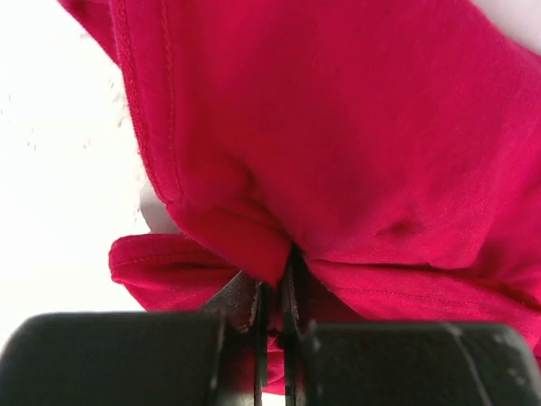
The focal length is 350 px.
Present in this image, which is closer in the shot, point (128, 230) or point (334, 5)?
point (334, 5)

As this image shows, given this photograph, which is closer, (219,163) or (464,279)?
(219,163)

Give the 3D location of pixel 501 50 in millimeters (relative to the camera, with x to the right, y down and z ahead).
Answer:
(65, -43, 96)

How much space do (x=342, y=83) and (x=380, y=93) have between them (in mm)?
12

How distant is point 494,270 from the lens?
0.473 feet

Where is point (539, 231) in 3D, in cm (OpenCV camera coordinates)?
(10.4, 1.1, 13.0)

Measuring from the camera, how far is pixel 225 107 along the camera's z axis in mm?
110

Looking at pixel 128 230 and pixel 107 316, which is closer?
pixel 107 316

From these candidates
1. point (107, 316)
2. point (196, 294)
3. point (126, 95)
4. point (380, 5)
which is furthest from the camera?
point (196, 294)

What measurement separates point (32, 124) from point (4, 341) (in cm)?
17.2

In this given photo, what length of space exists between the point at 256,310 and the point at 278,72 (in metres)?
0.07

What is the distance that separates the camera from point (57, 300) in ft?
0.62

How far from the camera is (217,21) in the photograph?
0.10m

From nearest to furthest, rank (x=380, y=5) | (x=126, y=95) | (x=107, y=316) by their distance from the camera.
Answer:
(x=107, y=316) < (x=380, y=5) < (x=126, y=95)

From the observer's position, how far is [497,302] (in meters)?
0.14

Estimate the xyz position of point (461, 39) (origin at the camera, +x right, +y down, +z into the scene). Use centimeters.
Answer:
(5.3, -4.5, 9.5)

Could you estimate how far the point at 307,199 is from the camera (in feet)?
0.40

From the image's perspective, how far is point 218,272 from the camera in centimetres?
13.8

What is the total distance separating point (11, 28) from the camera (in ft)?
0.33

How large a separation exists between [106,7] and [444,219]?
12.3cm

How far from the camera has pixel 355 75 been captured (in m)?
0.10

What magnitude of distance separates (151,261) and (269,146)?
0.217 ft

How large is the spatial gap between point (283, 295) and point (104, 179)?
0.09 m
